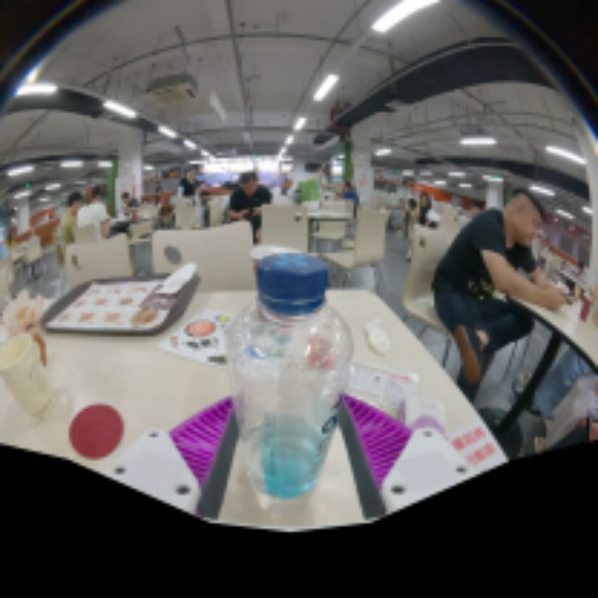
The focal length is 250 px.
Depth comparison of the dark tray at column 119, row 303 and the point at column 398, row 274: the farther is the point at column 398, row 274.
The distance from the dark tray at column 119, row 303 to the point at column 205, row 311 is 0.8 feet.
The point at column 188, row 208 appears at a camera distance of 10.2 feet.
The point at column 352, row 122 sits 16.1 feet from the camera.
